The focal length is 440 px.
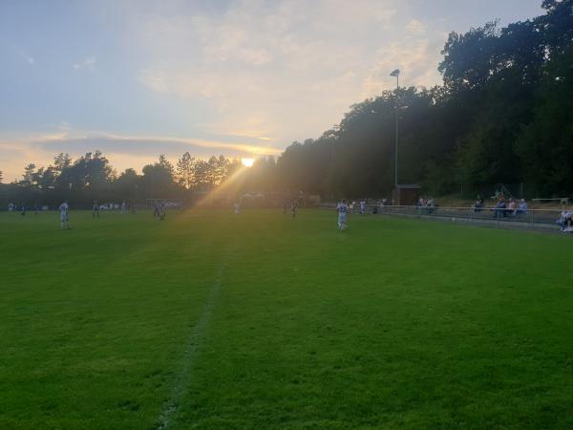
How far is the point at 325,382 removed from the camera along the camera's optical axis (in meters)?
4.50

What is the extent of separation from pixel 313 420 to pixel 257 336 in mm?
2315

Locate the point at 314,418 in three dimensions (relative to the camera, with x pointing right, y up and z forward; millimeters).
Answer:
(245, -1764, 3818)

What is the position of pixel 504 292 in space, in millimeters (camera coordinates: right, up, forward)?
(4227, -1508, 8508)

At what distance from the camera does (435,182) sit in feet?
194

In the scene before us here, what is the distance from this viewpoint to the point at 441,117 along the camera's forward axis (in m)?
69.3

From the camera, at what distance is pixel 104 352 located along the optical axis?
5453 millimetres

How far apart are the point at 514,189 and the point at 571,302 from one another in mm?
39717

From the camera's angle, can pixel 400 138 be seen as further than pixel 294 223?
Yes

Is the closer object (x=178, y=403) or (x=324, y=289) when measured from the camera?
(x=178, y=403)

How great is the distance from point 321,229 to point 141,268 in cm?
1561

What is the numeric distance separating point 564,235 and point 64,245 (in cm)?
2261

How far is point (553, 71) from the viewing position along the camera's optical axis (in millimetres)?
43688

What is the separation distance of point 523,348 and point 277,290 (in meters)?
4.73

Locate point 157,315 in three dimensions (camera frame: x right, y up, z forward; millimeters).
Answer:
(-2101, -1635, 7129)

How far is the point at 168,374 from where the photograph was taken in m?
4.75

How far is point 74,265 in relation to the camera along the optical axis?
12.9 m

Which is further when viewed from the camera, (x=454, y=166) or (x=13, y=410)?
(x=454, y=166)

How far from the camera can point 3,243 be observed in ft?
67.4

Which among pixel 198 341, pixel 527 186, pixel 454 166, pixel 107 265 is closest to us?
pixel 198 341

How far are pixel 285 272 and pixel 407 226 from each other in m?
19.1

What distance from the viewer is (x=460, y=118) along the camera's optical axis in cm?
6681

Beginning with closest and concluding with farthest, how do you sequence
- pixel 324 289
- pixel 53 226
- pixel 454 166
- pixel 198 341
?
pixel 198 341 < pixel 324 289 < pixel 53 226 < pixel 454 166
